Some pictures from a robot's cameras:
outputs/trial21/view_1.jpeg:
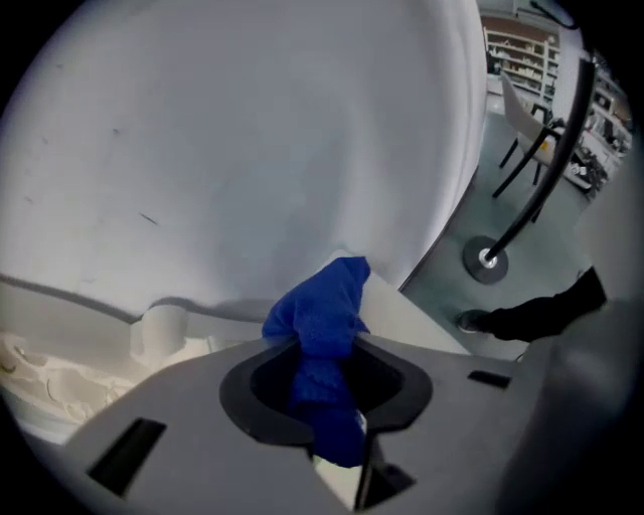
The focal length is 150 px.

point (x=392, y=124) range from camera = 13.1 centimeters
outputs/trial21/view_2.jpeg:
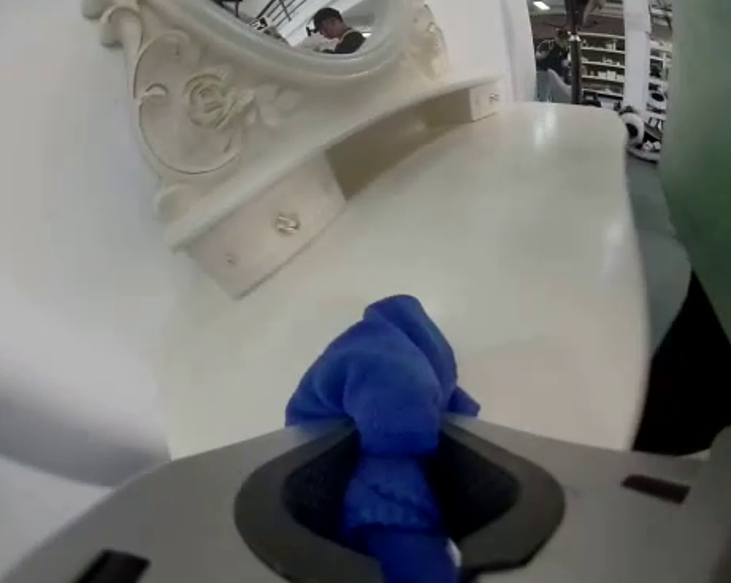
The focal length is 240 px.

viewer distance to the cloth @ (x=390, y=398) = 8.8 centimeters
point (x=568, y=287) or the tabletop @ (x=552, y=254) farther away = The tabletop @ (x=552, y=254)
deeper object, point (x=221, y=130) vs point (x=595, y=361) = Point (x=221, y=130)
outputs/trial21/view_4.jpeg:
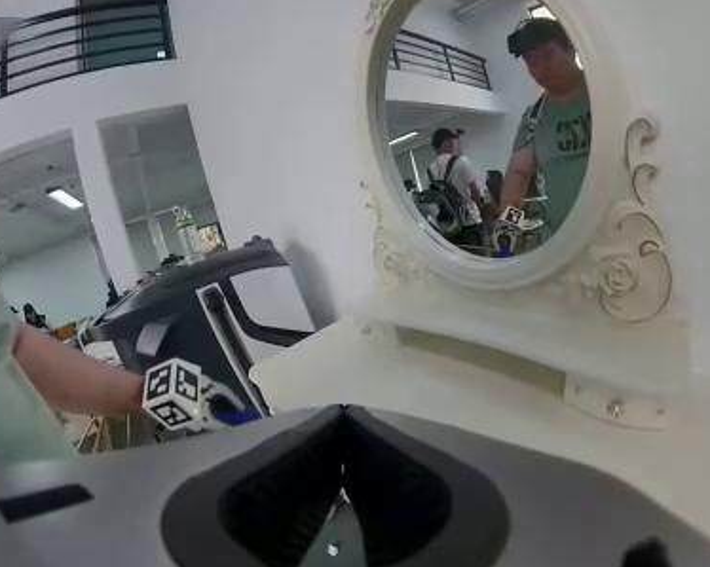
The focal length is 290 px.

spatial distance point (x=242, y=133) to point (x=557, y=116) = 138.6 centimeters
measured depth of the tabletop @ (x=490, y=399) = 46.7 centimeters
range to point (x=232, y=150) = 146.4 centimeters
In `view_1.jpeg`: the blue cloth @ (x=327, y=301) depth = 9.8 centimeters
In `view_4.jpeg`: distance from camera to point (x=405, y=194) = 69.3 centimeters
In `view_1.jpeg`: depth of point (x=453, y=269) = 68.5 centimeters
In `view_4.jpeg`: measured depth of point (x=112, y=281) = 175.7 centimeters
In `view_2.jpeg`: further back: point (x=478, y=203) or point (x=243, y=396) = Point (x=478, y=203)
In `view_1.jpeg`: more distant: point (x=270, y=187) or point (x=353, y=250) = Point (x=353, y=250)
